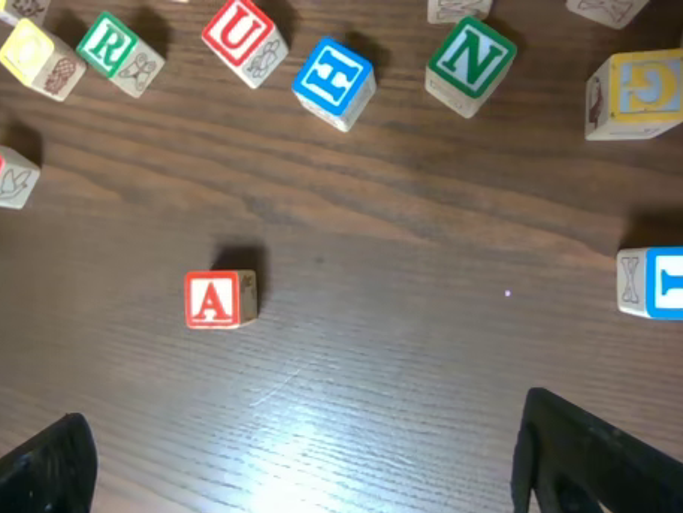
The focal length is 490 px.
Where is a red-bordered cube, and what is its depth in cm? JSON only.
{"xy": [218, 290], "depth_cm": 24.8}
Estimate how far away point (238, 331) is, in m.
0.28
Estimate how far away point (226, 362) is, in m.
0.28
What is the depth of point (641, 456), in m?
0.07
